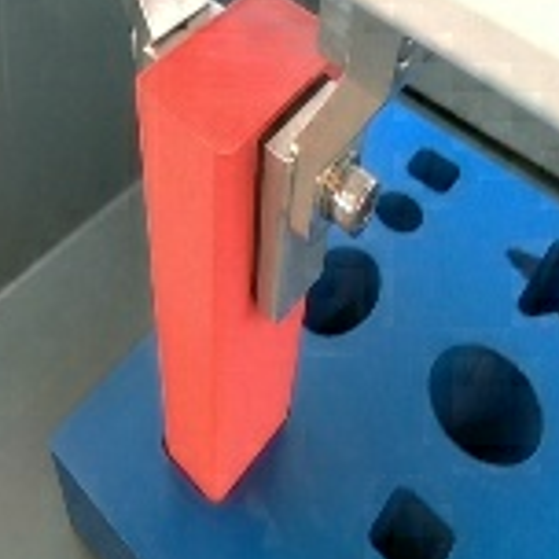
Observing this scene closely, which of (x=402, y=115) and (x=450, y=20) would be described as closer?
(x=450, y=20)

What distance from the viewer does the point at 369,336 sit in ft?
0.783

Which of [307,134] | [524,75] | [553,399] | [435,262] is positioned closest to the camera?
[524,75]

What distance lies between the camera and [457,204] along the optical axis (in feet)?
0.951

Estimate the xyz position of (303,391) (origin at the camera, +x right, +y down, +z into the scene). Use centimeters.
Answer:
(0.9, 3.2, 22.0)

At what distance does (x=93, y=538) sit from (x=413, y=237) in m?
0.171

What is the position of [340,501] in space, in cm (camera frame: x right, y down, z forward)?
(2.1, 5.8, 19.7)

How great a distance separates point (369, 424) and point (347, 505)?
2.8 centimetres

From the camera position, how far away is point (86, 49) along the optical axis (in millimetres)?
302

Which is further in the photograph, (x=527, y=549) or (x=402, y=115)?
(x=402, y=115)

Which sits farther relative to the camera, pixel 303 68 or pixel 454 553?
pixel 454 553

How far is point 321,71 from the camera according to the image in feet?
0.398

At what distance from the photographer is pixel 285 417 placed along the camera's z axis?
207 millimetres

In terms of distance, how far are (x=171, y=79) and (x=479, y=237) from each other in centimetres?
19.9

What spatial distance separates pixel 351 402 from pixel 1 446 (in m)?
0.156

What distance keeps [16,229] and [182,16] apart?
203mm

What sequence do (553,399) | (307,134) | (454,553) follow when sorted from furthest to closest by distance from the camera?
1. (553,399)
2. (454,553)
3. (307,134)

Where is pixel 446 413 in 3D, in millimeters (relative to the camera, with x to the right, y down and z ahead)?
(74, 45, 264)

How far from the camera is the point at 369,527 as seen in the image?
0.194 m

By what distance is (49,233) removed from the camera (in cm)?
30.8

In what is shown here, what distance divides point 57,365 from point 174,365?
14.1cm

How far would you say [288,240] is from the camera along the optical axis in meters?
0.126

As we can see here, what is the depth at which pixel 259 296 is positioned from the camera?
0.137 m
